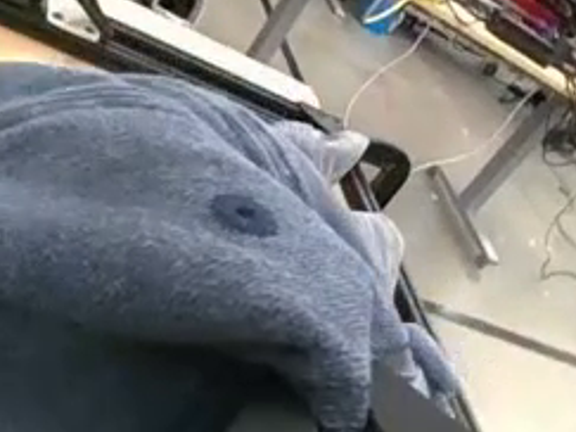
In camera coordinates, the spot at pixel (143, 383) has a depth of 0.09 meters.
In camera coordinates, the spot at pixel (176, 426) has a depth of 0.09 meters.
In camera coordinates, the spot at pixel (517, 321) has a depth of 2.93 meters.
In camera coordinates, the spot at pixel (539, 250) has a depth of 3.61 meters.
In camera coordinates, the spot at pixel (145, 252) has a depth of 0.09 meters.
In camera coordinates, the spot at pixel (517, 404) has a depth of 2.46 meters.
